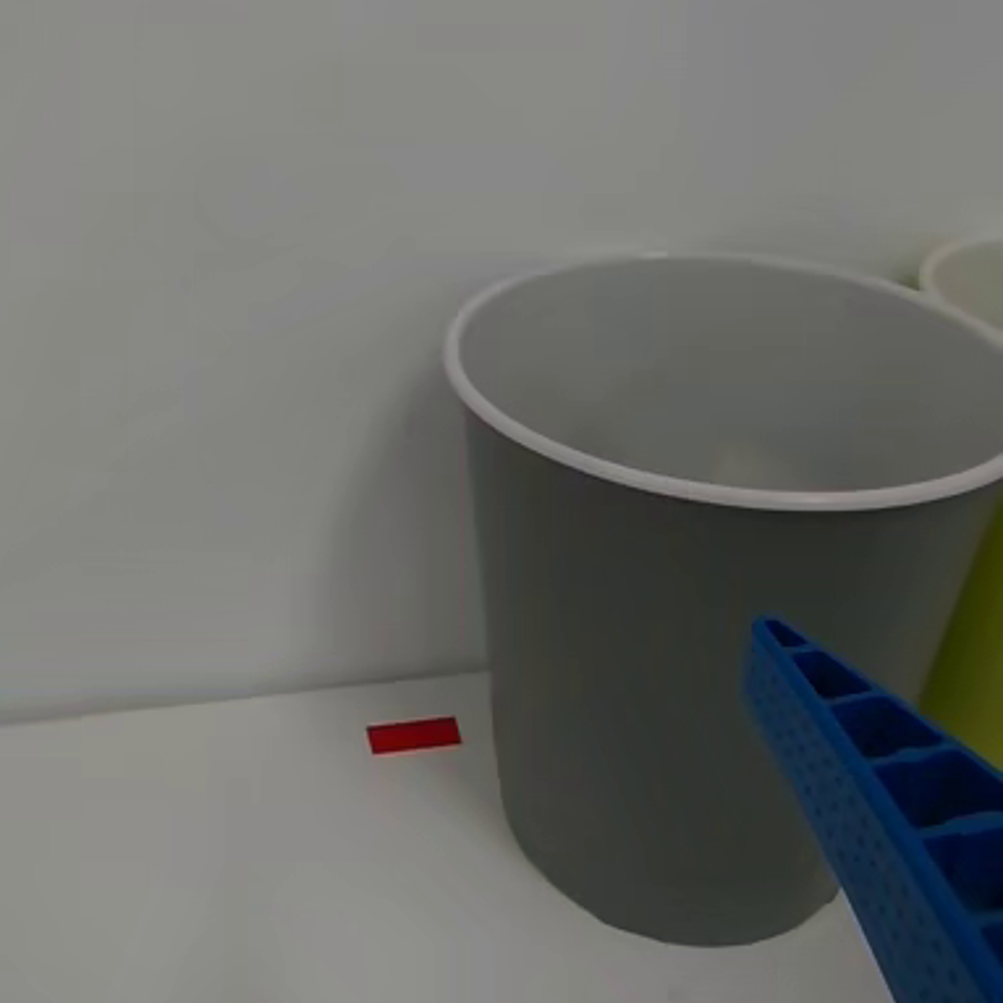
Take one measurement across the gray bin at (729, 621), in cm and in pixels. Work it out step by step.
Real size: about 28.8 cm
Opposite edges: (722, 257), (722, 946)
Size in the image = 946 - 257 = 689 px
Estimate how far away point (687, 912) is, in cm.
40.3
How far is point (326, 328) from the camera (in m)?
0.461
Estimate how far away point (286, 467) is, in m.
0.489
